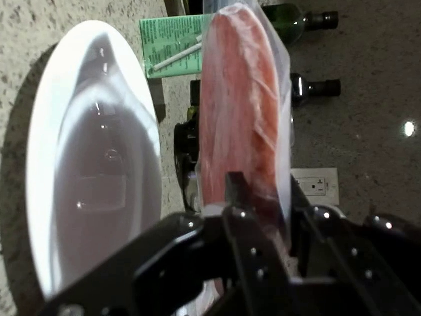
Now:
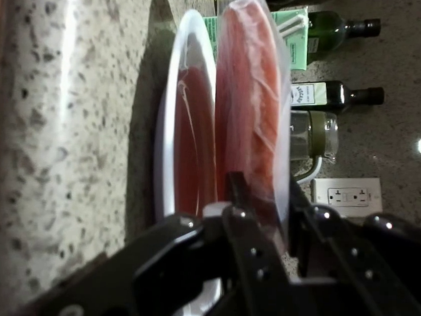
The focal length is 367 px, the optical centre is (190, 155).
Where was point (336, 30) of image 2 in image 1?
[295, 22]
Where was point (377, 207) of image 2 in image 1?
[334, 196]
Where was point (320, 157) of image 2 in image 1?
hidden
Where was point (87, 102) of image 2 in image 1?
out of view
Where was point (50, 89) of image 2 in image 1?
out of view
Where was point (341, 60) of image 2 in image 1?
[301, 53]
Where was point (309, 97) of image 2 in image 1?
hidden
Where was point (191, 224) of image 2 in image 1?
on the gripper
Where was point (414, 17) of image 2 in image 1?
[373, 8]
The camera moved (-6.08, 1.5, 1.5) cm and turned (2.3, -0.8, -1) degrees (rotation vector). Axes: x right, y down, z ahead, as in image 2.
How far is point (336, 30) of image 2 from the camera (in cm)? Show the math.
In image 1: (295, 22)
Lens distortion: small
Corrected for the turn = (295, 22) rotated by (-2.3, 0.8, 1) degrees = (301, 40)
Parallax in x = 301 − 336 = -35 px
Pixels from centre = 301 − 190 = 111 px
Depth = (focal length × move right − pixels from centre × move ahead) ÷ parallax = (367 × (-6.08) − 111 × 1.5) ÷ (-35) = (-2231.36 − 166.5) ÷ (-35) = -2397.86 ÷ (-35) = 68.5 cm
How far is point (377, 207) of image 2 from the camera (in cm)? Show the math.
In image 1: (334, 196)
Lens distortion: small
Corrected for the turn = (334, 196) rotated by (-2.3, 0.8, 1) degrees = (340, 214)
Parallax in x = 340 − 377 = -37 px
Pixels from centre = 340 − 190 = 150 px
Depth = (focal length × move right − pixels from centre × move ahead) ÷ parallax = (367 × (-6.08) − 150 × 1.5) ÷ (-37) = (-2231.36 − 225) ÷ (-37) = -2456.36 ÷ (-37) = 66.4 cm
